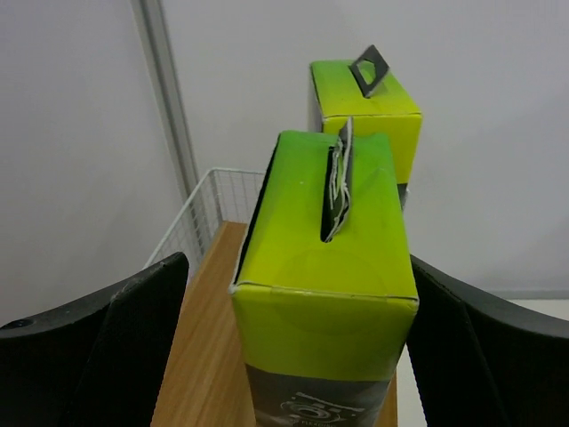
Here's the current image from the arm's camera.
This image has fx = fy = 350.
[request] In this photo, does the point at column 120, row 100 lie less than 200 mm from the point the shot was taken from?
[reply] Nope.
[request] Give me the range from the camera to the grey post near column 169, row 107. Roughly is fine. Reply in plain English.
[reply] The camera is 514 mm from the grey post near column 169, row 107.
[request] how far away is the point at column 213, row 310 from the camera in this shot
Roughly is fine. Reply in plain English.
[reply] Maybe 306 mm.
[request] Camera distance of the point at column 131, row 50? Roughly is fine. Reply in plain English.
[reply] Depth: 428 mm.
